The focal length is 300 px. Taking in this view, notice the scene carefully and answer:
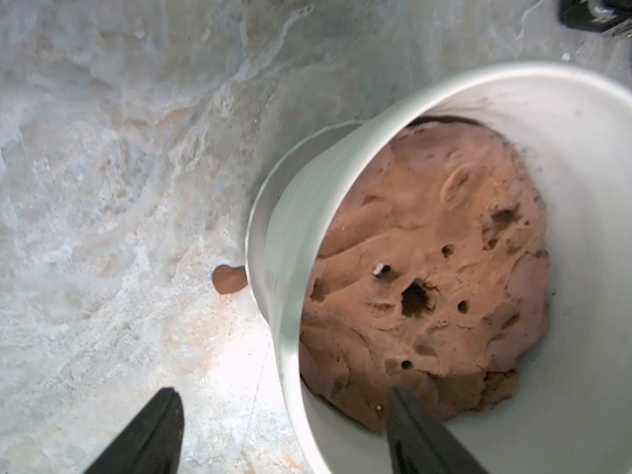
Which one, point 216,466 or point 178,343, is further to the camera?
point 216,466

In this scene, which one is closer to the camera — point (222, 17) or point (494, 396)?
point (494, 396)

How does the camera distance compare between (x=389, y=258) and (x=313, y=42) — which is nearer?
(x=389, y=258)

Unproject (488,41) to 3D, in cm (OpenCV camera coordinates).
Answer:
(16.4, -17.6, 30.3)

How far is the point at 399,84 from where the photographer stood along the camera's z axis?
28.8 centimetres

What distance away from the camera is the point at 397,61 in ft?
0.94

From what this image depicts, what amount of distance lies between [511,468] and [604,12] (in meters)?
0.36

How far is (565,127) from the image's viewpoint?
158 mm

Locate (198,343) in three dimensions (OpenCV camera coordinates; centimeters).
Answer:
(-11.2, 9.5, 27.3)

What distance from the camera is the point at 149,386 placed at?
0.876 feet

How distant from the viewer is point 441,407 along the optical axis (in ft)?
0.67

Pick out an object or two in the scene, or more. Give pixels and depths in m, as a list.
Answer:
- soil mass (430,275): 0.188 m

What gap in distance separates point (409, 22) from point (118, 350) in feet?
1.28

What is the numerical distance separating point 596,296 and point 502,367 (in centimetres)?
6.5

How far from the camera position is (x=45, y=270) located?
0.771ft

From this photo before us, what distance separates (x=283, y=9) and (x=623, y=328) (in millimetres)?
311

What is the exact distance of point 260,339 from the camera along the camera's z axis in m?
0.29

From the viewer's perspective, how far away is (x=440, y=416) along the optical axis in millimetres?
205
